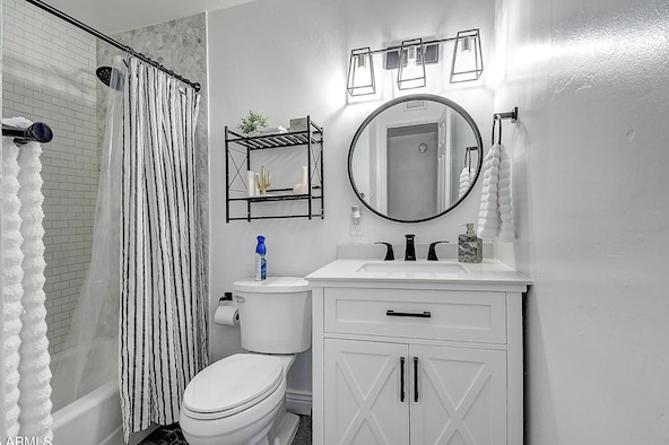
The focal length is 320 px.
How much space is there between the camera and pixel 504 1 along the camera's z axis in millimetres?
1461

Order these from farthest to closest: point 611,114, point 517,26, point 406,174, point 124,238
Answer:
point 406,174, point 124,238, point 517,26, point 611,114

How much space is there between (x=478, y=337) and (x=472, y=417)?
286 millimetres

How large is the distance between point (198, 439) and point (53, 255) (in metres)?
1.60

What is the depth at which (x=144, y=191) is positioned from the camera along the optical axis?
1575 millimetres

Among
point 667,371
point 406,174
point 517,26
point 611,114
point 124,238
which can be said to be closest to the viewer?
point 667,371

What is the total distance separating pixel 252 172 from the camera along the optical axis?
1958 millimetres

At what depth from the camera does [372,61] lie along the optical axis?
182 cm

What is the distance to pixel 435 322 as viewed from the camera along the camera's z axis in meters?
1.19

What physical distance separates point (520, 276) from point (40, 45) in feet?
9.71

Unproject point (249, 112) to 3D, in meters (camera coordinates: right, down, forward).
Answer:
(-0.55, -0.70, 2.05)

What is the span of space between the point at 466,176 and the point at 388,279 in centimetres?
86

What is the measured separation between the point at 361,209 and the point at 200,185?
3.52 ft

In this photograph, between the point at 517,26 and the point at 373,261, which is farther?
the point at 373,261

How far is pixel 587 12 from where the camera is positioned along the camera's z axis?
69cm

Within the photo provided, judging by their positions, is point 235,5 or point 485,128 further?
point 235,5

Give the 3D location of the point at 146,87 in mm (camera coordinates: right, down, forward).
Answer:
(-942, -675, 1602)

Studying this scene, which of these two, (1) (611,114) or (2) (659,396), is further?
(1) (611,114)

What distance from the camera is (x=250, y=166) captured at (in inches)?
81.5

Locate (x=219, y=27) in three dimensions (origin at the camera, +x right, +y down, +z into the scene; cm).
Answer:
(-75, -127, 210)

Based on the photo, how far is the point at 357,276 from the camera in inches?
50.5

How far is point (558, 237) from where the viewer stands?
86cm

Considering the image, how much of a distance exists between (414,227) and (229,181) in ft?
3.94
